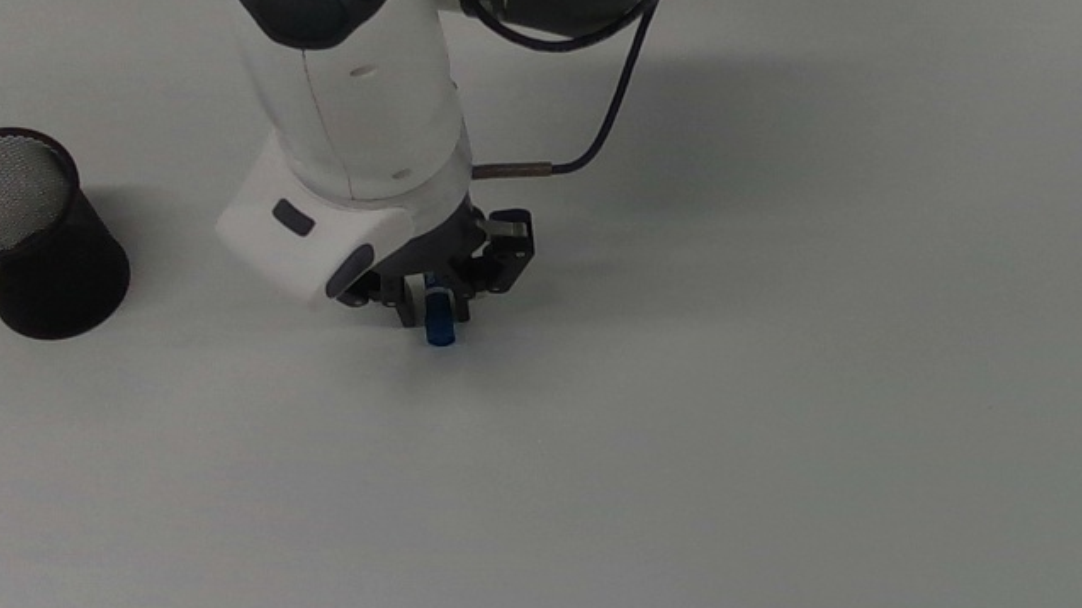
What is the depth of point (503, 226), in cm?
85.9
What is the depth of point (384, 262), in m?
0.80
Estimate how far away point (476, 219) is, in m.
0.85
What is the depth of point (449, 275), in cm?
86.8
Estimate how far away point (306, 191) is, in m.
0.73
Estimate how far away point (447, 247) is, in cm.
80.6
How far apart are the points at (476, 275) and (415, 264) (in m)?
0.10
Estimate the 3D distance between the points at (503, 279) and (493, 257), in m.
0.02
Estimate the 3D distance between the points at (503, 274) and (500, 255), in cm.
2.0
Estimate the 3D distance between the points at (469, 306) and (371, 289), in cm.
6.6
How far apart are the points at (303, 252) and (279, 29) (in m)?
0.14
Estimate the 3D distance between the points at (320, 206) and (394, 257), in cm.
7.2
